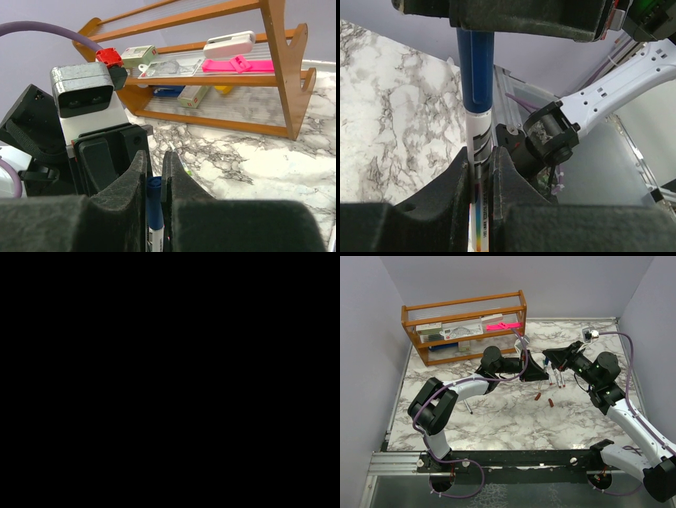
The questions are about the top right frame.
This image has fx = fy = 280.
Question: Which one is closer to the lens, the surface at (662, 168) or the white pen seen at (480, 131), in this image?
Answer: white pen seen at (480, 131)

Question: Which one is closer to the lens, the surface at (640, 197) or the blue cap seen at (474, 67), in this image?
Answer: blue cap seen at (474, 67)

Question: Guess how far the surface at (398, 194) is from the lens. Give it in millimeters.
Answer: 375

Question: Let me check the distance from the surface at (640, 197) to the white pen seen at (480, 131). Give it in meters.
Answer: 0.77

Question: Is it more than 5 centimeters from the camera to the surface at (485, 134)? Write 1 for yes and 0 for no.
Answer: 1

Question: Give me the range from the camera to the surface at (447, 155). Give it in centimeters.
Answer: 47

